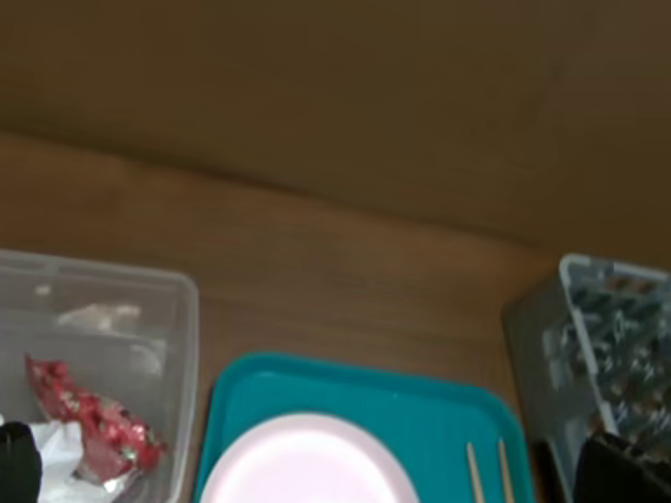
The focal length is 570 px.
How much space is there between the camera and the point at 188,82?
1.819 feet

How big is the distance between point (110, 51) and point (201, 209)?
184 millimetres

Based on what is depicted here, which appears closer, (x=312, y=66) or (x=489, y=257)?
(x=312, y=66)

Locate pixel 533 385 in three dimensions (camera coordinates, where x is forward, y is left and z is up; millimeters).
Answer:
(584, -202, -138)

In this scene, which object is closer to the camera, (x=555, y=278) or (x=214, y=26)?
(x=214, y=26)

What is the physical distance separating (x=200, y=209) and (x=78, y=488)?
0.314 metres

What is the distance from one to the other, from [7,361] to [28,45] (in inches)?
11.74

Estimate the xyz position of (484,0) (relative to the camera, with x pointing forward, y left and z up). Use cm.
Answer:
(48.3, -12.6, 21.2)

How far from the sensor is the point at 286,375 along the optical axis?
533 mm

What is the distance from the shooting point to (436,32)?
0.506 meters

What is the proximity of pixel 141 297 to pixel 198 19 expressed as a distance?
25.2 centimetres

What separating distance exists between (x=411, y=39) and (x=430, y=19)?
0.024 m

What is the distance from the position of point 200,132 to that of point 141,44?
11.2cm

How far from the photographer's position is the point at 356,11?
492mm

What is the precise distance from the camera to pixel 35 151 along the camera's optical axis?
60.1 cm

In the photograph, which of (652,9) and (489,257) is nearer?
(652,9)

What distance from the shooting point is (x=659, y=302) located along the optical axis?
651 millimetres

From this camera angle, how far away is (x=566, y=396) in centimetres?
53.9

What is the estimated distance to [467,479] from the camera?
20.66 inches

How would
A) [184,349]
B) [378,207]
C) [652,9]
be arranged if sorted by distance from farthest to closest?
[378,207], [652,9], [184,349]

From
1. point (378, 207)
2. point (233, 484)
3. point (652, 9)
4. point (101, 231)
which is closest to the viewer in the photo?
point (233, 484)

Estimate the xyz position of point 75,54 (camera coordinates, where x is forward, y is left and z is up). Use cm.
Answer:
(53.3, 25.2, 19.0)

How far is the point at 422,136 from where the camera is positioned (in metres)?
0.602
